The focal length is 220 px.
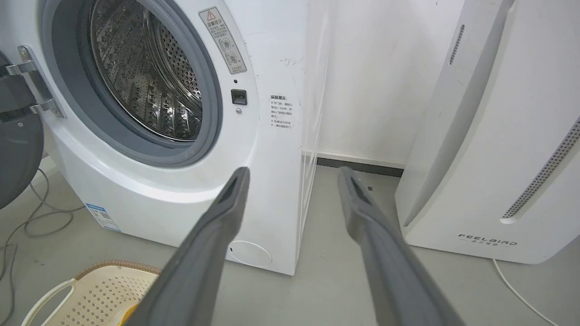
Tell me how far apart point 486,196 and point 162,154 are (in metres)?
0.711

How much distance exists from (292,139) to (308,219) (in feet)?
1.599

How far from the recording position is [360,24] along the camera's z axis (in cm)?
65.2

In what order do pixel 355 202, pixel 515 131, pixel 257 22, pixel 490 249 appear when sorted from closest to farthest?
pixel 355 202, pixel 257 22, pixel 515 131, pixel 490 249

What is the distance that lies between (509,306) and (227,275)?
0.726 m

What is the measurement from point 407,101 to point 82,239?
1145mm

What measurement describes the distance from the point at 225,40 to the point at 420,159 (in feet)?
1.842

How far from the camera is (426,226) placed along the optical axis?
59.0cm

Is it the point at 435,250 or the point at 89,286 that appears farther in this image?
the point at 435,250

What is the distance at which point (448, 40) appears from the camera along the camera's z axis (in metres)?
0.621

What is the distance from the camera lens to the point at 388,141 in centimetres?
83.9

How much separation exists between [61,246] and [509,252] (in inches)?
51.52

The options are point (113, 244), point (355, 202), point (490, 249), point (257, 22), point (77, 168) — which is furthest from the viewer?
point (113, 244)

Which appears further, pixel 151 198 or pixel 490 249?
pixel 490 249

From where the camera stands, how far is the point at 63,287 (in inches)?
16.03

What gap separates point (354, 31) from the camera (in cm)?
66.7

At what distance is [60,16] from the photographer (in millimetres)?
332

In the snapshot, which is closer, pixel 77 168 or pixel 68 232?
pixel 77 168

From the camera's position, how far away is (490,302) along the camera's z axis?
1.755 feet

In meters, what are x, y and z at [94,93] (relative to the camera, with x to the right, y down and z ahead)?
(-0.412, -0.145, 0.455)

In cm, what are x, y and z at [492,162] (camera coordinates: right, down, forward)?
(41.1, 0.1, 43.5)

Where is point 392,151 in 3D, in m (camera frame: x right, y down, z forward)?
(0.400, -0.042, 0.859)

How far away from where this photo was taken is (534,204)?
46.5 centimetres
